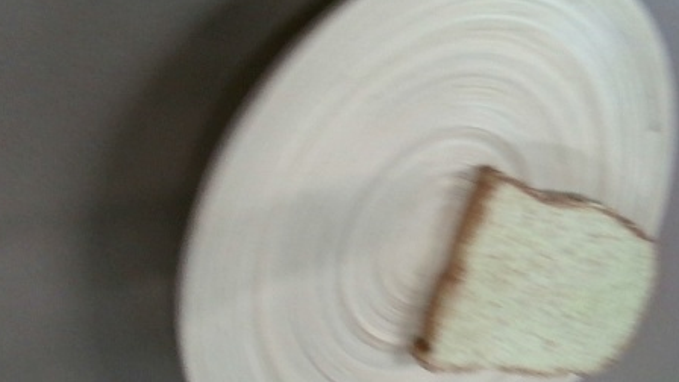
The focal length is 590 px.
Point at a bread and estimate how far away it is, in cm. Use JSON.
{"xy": [543, 293], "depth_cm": 34.4}
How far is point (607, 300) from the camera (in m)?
0.364
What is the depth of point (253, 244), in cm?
24.6
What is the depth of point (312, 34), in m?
0.213
